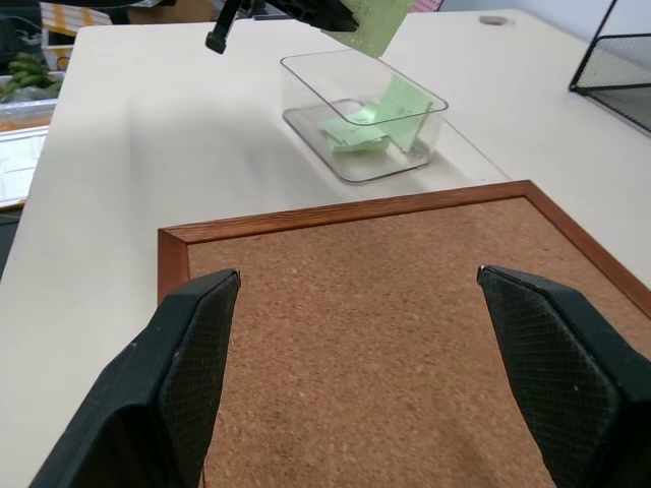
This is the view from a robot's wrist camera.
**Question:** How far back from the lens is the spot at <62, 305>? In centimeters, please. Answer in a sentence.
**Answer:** From the viewpoint of this photo, the spot at <62, 305> is 22.7 centimeters away.

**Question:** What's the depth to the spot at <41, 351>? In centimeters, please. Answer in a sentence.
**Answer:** In camera coordinates, the spot at <41, 351> has a depth of 20.6 centimeters.

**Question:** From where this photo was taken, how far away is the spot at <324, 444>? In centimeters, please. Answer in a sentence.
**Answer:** The spot at <324, 444> lies at roughly 17.3 centimeters from the camera.

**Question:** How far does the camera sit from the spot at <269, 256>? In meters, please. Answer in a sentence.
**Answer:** The spot at <269, 256> lies at roughly 0.251 meters from the camera.

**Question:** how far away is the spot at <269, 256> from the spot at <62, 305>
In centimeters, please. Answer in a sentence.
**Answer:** A string stretched from the spot at <62, 305> to the spot at <269, 256> would measure 12.1 centimeters.

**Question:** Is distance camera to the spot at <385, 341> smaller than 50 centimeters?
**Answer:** yes

